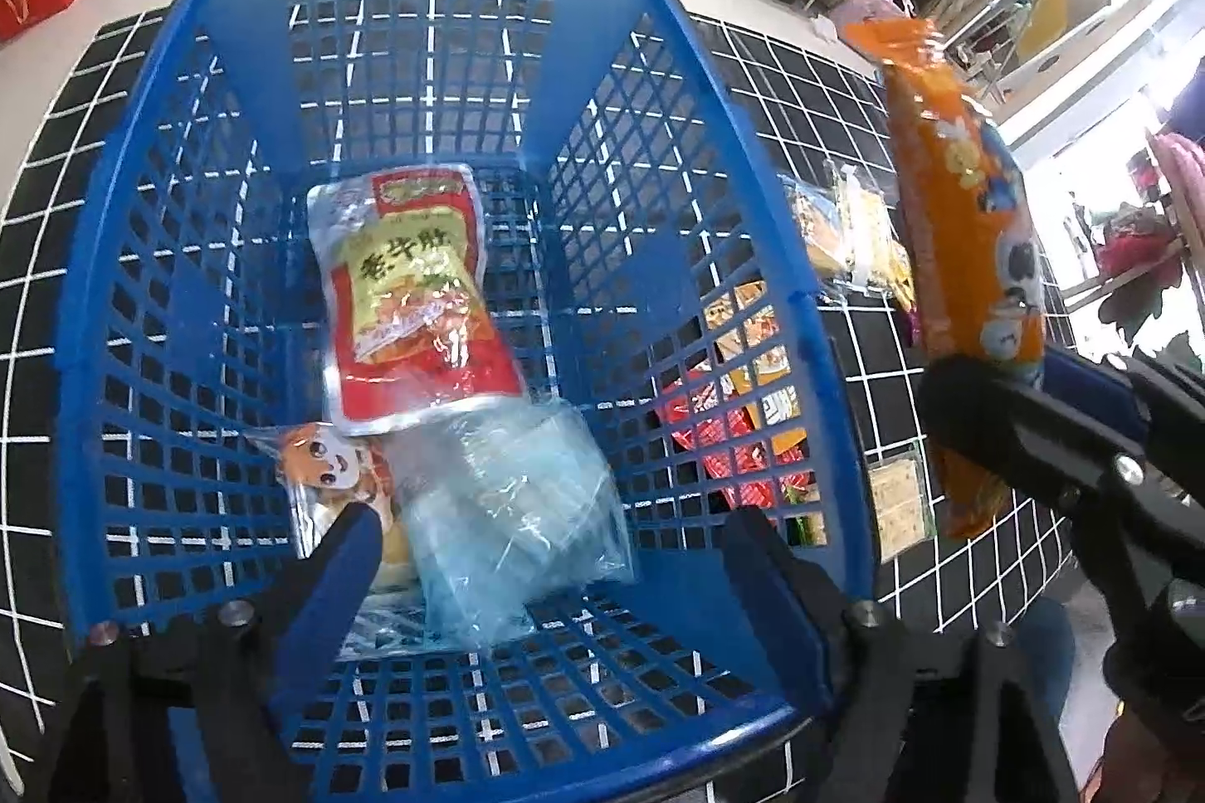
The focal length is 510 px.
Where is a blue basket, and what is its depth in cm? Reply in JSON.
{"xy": [716, 163], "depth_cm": 13.7}
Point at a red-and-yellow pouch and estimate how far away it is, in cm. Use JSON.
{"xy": [409, 299], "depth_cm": 19.4}
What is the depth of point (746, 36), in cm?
37.4
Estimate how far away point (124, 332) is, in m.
0.089
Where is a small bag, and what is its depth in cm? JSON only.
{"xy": [326, 469], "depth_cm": 15.1}
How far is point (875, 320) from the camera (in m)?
0.300
